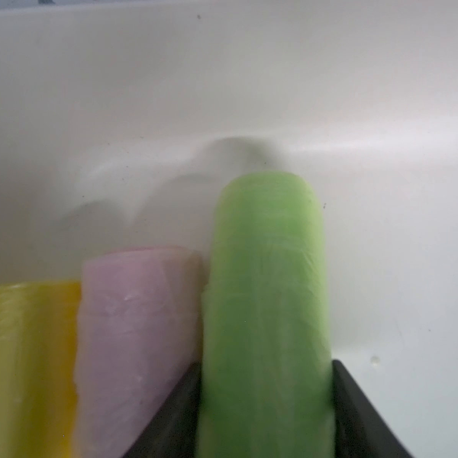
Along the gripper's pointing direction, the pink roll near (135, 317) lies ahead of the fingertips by 0.6 centimetres.
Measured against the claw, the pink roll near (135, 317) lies left.
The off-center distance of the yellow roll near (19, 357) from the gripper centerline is 8.8 centimetres left.
